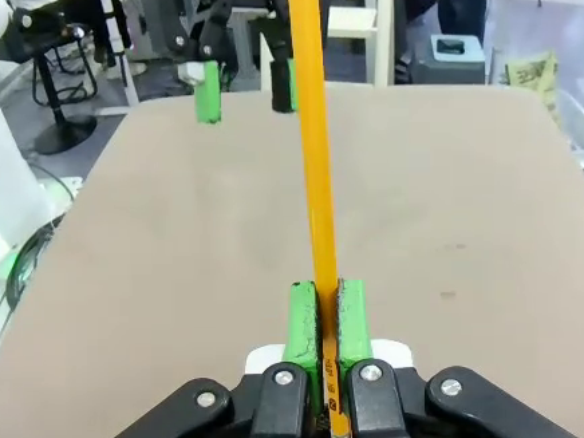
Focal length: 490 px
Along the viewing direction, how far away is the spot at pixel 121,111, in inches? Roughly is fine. 93
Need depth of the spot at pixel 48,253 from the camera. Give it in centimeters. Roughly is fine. 47
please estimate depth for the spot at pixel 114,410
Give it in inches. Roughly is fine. 13
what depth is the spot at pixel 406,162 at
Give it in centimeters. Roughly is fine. 52
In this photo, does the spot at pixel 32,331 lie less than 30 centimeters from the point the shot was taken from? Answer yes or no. no
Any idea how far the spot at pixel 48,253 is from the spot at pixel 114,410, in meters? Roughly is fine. 0.21
